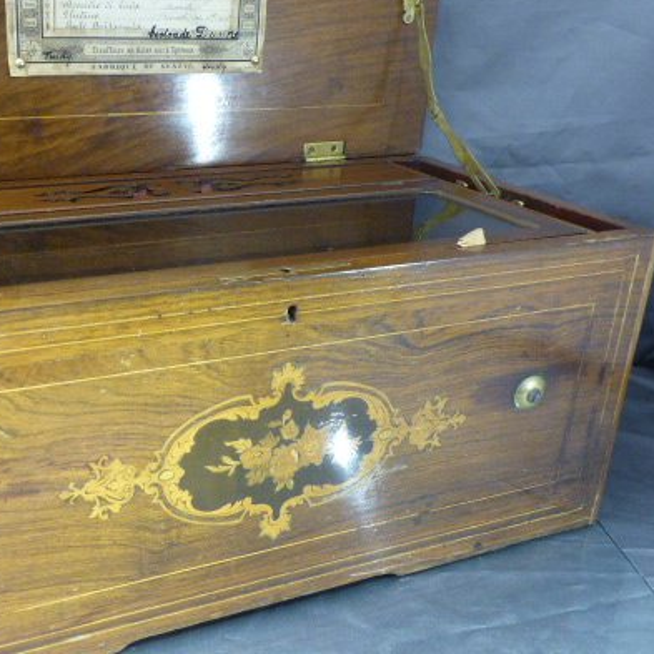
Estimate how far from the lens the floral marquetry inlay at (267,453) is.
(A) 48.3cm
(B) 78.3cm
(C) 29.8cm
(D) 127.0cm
B
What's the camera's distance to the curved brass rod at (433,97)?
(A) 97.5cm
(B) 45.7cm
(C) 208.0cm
A
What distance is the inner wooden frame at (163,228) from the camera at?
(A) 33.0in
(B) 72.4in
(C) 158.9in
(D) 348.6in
A
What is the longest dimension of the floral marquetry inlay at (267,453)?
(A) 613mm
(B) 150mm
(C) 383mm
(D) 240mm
D
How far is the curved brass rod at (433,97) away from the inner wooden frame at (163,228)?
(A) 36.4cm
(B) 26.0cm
B
